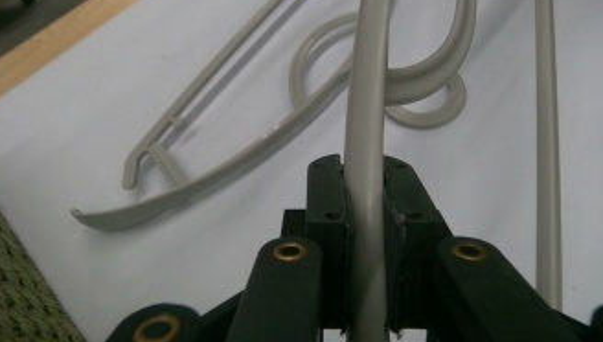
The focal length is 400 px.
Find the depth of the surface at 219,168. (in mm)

~280 millimetres

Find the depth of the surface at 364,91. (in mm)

~101 millimetres

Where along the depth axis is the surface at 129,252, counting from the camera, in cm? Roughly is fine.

~27 centimetres

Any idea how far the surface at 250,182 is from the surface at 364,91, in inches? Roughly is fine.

~7 inches

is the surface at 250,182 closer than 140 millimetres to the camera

No

